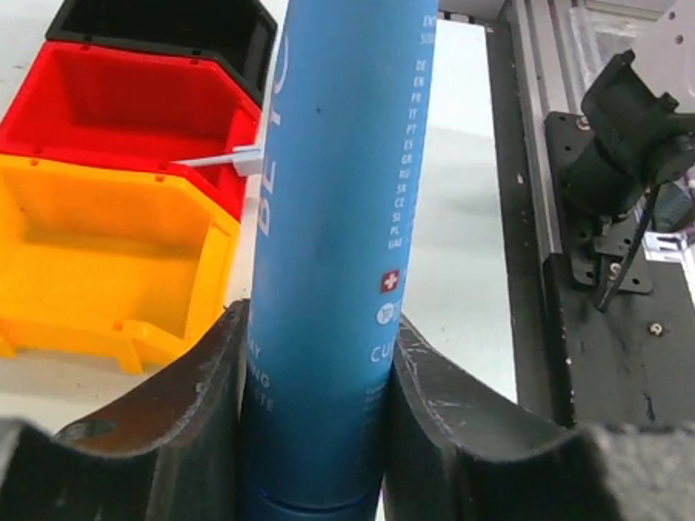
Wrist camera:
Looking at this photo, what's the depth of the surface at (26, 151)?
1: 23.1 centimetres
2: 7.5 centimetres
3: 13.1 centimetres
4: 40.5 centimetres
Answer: 4: 40.5 centimetres
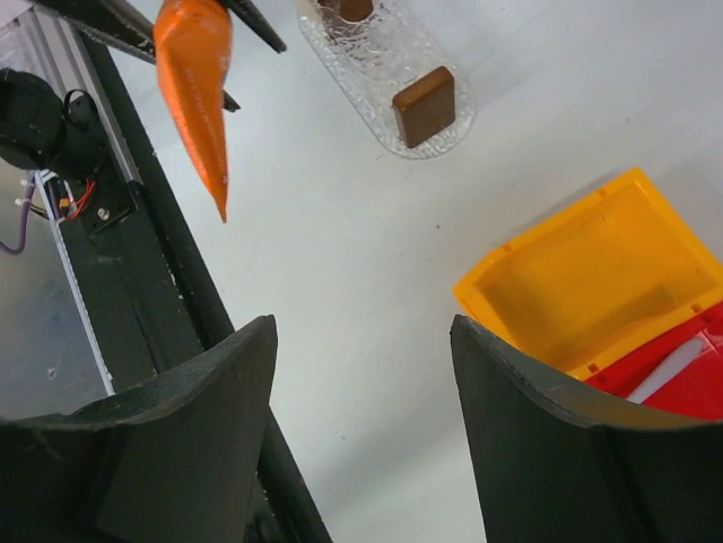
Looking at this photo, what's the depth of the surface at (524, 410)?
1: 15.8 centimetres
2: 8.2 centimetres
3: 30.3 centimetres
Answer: 2: 8.2 centimetres
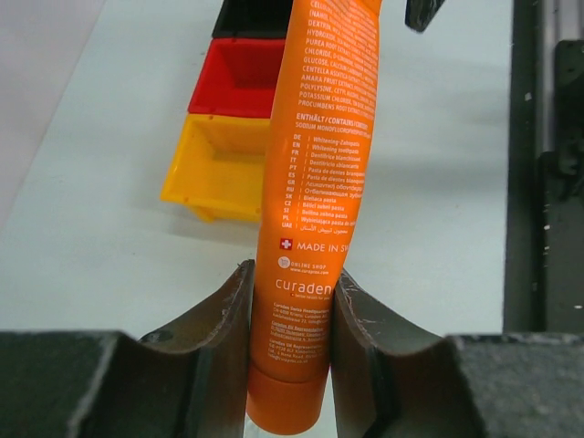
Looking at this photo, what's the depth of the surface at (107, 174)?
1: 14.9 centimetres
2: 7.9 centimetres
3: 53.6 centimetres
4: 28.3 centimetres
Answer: 3: 53.6 centimetres
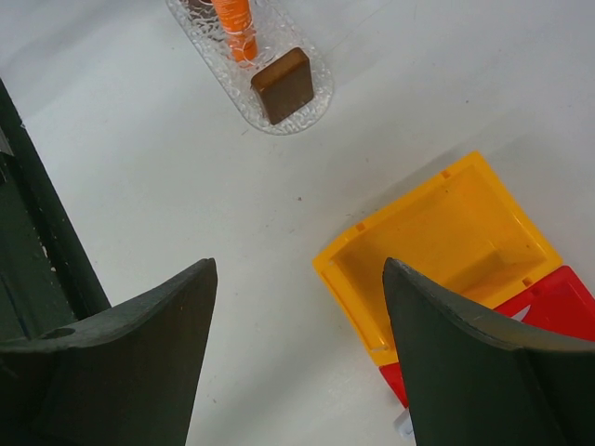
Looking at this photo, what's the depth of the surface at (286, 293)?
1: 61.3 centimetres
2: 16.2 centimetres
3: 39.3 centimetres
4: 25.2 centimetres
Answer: 3: 39.3 centimetres
